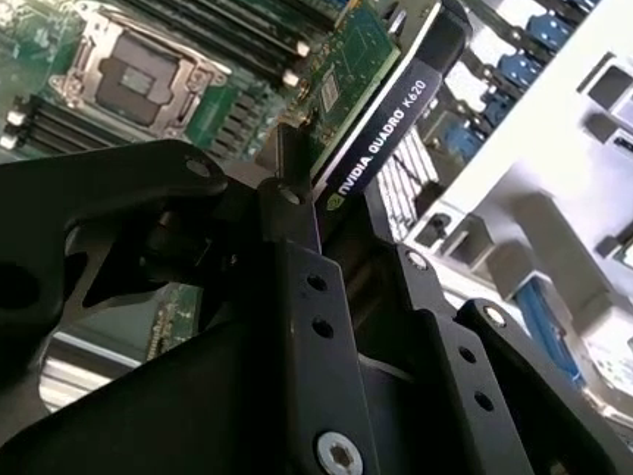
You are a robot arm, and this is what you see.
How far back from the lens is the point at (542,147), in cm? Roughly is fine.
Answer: 43 centimeters
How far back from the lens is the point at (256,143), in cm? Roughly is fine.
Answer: 40 centimeters
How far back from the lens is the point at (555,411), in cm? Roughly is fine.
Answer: 10 centimeters
